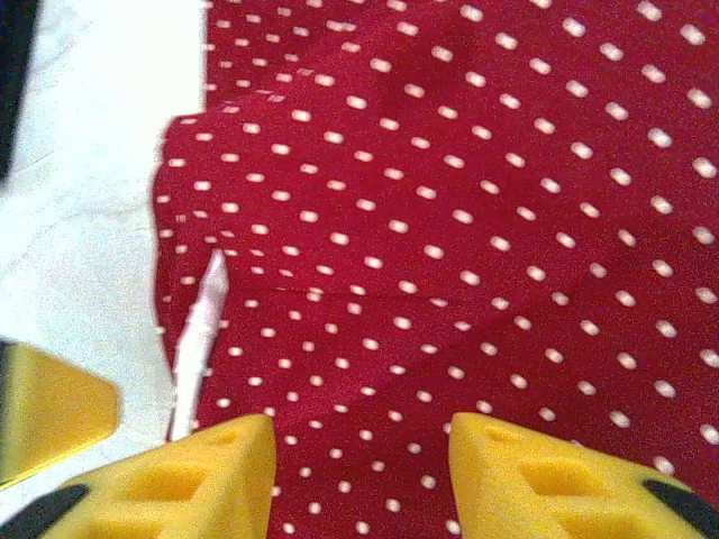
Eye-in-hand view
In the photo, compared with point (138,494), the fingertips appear higher.
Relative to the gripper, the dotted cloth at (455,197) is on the right.
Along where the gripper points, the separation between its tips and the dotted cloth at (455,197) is 5.7 cm.
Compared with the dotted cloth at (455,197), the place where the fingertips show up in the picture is lower.
